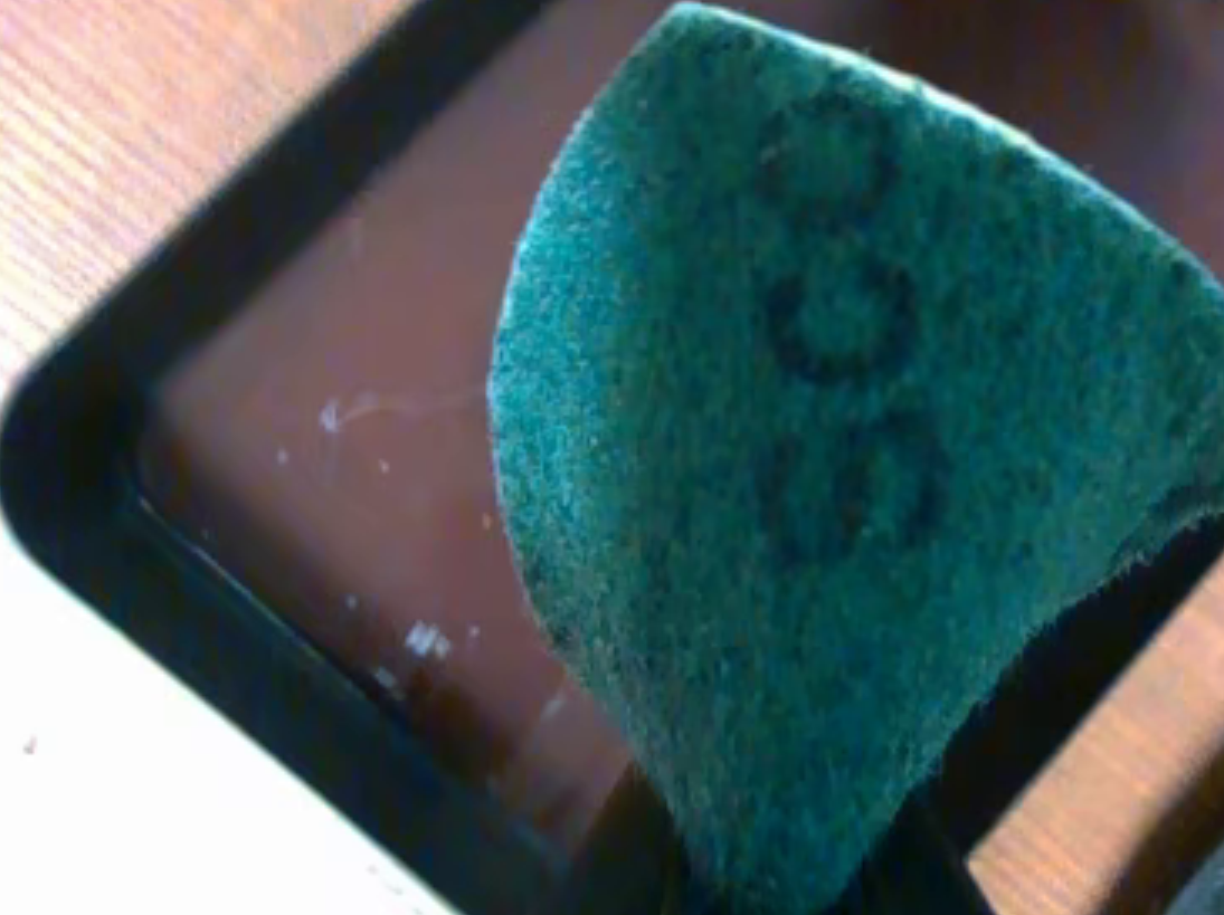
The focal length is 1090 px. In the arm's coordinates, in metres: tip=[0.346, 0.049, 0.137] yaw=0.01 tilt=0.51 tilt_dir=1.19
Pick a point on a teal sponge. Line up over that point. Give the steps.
Teal sponge: pixel (853, 460)
Spot straight below the gripper: (752, 779)
Offset right in the image: about 0.000 m
Offset up in the image: about 0.029 m
Image right, in the arm's axes = (cos(yaw), sin(yaw)) = (cos(0.01), sin(0.01)) = (1.000, 0.010)
Image up, in the arm's axes = (-sin(yaw), cos(yaw)) = (-0.010, 1.000)
Move = offset right * image right + offset up * image up = 0.000 * (1.000, 0.010) + 0.029 * (-0.010, 1.000) = (0.000, 0.029) m
New position = tip + move = (0.346, 0.049) + (0.000, 0.029) = (0.346, 0.078) m
Distance to move = sqrt(0.000^2 + 0.029^2) = 0.029 m
Already lined up (within 0.02 m)? 0.029 >= 0.02, so no
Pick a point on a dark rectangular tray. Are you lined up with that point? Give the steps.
Dark rectangular tray: pixel (122, 460)
Spot straight below the gripper: (752, 779)
Offset right in the image: about -0.099 m
Offset up in the image: about 0.020 m
Image right, in the arm's axes = (cos(yaw), sin(yaw)) = (cos(0.01), sin(0.01)) = (1.000, 0.010)
Image up, in the arm's axes = (-sin(yaw), cos(yaw)) = (-0.010, 1.000)
Move = offset right * image right + offset up * image up = -0.099 * (1.000, 0.010) + 0.020 * (-0.010, 1.000) = (-0.099, 0.019) m
New position = tip + move = (0.346, 0.049) + (-0.099, 0.019) = (0.247, 0.068) m
Distance to move = sqrt((-0.099)^2 + 0.019^2) = 0.101 m
Lined up (within 0.02 m)? 0.101 >= 0.02, so no
